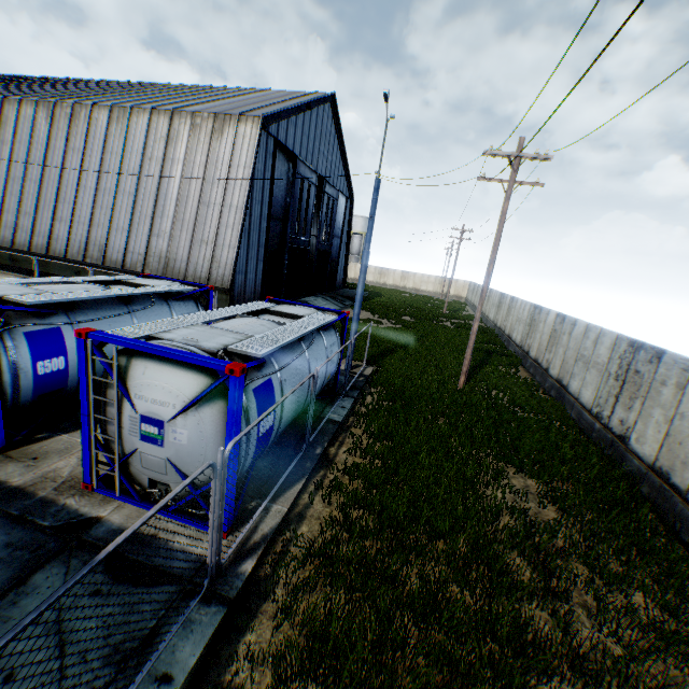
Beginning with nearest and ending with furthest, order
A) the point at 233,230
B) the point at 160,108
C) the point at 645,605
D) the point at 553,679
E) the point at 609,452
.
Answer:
1. the point at 553,679
2. the point at 645,605
3. the point at 609,452
4. the point at 233,230
5. the point at 160,108

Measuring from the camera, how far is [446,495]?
23.9 feet

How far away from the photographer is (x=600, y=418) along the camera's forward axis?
11.6 m

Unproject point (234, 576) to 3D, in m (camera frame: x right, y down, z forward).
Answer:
(-1.64, 3.45, 5.13)

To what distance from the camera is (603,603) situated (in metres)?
5.36

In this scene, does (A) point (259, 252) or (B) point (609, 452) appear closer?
(B) point (609, 452)

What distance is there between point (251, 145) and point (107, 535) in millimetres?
19667

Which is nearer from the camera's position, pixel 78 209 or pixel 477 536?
pixel 477 536

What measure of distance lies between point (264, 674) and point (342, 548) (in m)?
2.07

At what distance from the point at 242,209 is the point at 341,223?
2163 cm

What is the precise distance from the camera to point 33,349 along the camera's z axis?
716 centimetres

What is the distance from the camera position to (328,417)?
10.5m

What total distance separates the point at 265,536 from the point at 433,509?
135 inches

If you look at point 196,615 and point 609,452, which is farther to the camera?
point 609,452

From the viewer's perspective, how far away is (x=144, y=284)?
1099 centimetres

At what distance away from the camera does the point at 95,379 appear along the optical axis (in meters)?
5.96

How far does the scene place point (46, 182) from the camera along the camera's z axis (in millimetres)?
22047

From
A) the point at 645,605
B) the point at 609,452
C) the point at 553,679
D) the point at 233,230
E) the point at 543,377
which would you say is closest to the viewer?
the point at 553,679

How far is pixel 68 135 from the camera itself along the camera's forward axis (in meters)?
21.6

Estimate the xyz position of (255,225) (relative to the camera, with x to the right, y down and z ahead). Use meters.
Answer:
(-5.49, -7.35, 21.30)

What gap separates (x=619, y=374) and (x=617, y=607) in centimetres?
758

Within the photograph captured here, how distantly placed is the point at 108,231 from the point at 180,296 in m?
14.0

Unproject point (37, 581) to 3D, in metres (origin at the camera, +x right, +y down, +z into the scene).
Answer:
(-4.14, 3.20, 4.64)
